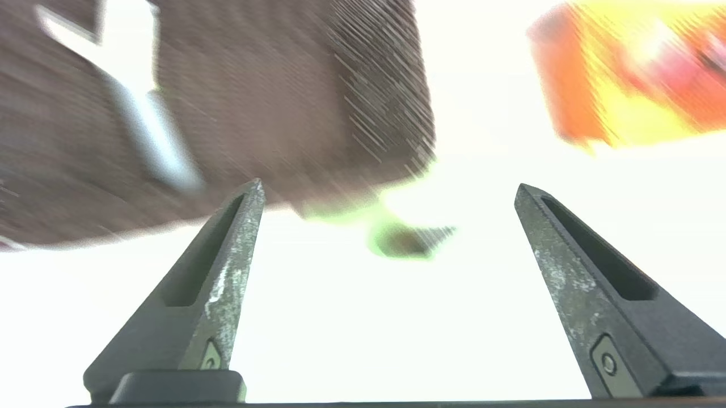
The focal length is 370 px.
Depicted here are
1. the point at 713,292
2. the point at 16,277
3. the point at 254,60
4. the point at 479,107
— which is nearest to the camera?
the point at 16,277

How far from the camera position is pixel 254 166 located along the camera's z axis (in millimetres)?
316

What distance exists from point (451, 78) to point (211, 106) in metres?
0.264

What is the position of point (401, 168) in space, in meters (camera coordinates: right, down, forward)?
(0.029, -0.028, 0.270)

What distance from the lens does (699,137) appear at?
43.9cm

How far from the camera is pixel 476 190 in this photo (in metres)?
0.403

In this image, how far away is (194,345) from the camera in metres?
0.067

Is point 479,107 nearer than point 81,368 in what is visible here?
No

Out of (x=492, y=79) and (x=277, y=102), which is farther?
(x=492, y=79)

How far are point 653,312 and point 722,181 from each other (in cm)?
70.7

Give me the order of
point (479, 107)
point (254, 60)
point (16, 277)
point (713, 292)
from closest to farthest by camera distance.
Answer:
point (16, 277) < point (254, 60) < point (479, 107) < point (713, 292)

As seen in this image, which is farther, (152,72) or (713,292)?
(713,292)

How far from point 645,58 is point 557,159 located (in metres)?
0.159

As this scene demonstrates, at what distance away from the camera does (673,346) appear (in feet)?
0.213

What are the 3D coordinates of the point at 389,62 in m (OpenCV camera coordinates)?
(0.023, -0.118, 0.299)

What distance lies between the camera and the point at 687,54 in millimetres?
440

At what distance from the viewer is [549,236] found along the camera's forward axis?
0.103 metres

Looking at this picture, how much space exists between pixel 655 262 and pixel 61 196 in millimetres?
658

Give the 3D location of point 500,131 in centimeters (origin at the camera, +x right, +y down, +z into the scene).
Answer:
(16.2, -8.8, 42.8)

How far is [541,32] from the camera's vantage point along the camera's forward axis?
17.63 inches

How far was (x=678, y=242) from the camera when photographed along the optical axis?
507 millimetres

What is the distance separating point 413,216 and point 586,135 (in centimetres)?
21.7

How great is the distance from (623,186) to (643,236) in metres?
0.072
